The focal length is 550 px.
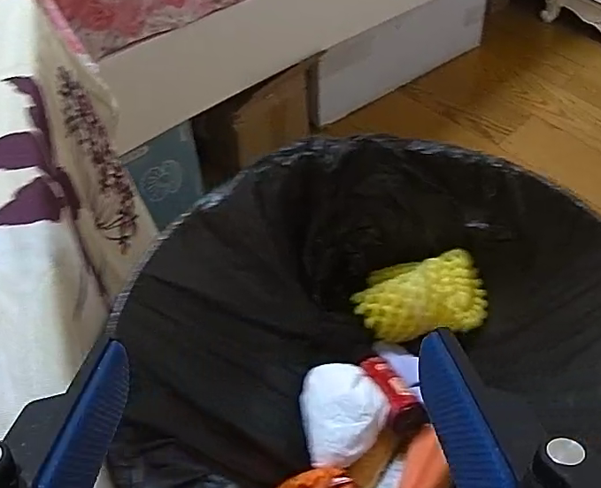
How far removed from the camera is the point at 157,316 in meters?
0.248

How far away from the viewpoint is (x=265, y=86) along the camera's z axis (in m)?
0.960

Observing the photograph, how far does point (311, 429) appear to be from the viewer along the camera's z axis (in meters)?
0.274

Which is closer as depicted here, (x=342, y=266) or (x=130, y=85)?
(x=342, y=266)

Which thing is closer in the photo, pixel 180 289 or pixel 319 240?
pixel 180 289

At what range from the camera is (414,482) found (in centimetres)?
26.0

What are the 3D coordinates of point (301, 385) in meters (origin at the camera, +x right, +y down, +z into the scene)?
(0.001, 0.079, 0.300)

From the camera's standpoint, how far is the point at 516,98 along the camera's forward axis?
1293 mm

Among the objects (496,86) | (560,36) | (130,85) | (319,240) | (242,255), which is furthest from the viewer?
(560,36)

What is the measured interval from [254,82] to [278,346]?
2.324 feet

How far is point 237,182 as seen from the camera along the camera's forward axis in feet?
0.943

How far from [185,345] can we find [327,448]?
3.54 inches

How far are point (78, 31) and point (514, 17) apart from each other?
1472 millimetres

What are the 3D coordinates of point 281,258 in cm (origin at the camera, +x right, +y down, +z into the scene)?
(-1.1, 0.8, 30.8)

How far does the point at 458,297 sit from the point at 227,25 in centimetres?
64.5

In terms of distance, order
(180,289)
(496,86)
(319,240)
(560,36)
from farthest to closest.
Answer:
1. (560,36)
2. (496,86)
3. (319,240)
4. (180,289)

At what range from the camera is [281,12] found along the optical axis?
2.805 feet

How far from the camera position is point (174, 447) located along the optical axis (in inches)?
8.26

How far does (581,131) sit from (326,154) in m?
1.161

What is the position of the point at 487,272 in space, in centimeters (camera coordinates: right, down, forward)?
(11.6, 1.9, 32.4)

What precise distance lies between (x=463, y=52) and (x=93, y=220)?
52.74 inches

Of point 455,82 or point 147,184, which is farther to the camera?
point 455,82

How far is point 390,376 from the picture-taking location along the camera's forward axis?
0.299 metres
